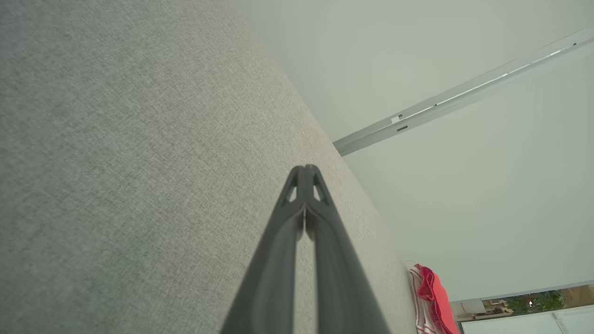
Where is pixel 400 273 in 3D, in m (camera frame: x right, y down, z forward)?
(0.229, 0.236, 0.507)

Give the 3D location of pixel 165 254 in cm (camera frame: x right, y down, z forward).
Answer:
(-8.1, 5.4, 13.9)

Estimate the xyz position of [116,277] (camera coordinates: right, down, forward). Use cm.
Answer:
(-9.5, 5.8, 11.8)

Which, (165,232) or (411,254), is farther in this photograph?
(411,254)

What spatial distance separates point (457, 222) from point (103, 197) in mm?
1137

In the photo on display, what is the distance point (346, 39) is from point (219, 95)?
0.534m

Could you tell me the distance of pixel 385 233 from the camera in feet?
1.719

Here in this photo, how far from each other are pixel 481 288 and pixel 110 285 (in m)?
1.564

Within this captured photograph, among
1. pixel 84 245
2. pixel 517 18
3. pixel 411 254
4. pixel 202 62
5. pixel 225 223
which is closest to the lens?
pixel 84 245

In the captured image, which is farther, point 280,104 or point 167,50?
point 280,104

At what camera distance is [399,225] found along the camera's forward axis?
3.317ft

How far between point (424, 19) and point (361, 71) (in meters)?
0.196

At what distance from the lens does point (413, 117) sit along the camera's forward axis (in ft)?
2.363

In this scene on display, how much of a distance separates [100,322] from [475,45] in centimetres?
82.6

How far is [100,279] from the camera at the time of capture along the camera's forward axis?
0.112 metres

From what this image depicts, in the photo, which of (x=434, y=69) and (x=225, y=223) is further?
(x=434, y=69)

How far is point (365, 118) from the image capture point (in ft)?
2.469

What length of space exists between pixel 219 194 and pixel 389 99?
66.5 centimetres

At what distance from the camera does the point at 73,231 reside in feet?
0.357

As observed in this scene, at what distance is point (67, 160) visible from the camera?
0.115 metres

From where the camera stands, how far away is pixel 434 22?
0.557m

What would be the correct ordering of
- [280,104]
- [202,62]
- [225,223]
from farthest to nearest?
1. [280,104]
2. [202,62]
3. [225,223]

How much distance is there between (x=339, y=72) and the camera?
0.678 metres
